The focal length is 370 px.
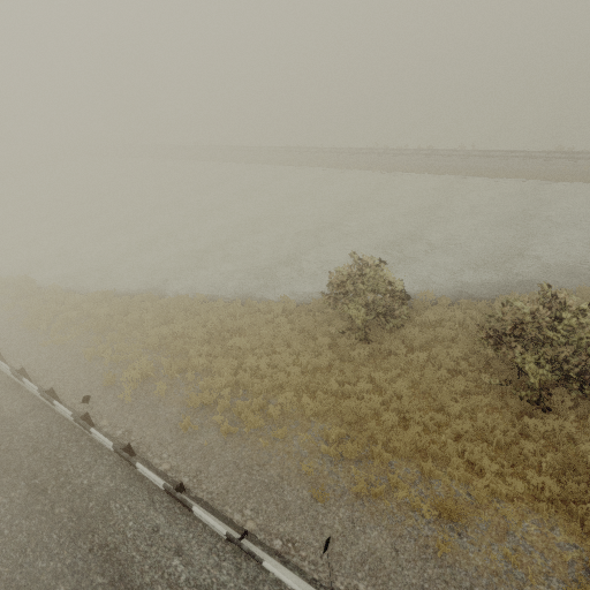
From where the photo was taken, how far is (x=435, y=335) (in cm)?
1385

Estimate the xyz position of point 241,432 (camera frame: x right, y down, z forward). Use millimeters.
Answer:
(-1592, 3992, 11129)

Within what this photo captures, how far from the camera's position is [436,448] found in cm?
1011

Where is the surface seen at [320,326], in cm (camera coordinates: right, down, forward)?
(101, 121, 1490)

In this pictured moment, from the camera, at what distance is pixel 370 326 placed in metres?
14.4

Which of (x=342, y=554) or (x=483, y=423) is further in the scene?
(x=483, y=423)

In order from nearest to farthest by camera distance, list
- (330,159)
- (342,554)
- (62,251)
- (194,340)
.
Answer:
(342,554) → (194,340) → (62,251) → (330,159)

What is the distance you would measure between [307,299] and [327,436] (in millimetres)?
7282

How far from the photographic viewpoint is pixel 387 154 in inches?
1304

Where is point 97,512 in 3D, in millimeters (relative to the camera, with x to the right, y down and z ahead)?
(-4886, 5310, 9367)

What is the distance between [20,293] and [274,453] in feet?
56.4

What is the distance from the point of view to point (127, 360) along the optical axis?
14.3 meters

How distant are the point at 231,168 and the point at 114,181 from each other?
560 inches

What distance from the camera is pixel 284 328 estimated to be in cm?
1449

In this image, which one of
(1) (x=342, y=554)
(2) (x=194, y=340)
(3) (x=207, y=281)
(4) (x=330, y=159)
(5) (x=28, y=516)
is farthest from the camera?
(4) (x=330, y=159)

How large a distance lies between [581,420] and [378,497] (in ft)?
20.1

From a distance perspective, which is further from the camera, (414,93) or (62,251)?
(414,93)

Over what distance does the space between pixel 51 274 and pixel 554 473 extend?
82.9ft

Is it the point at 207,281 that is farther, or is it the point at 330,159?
the point at 330,159

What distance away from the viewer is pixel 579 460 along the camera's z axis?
9797mm
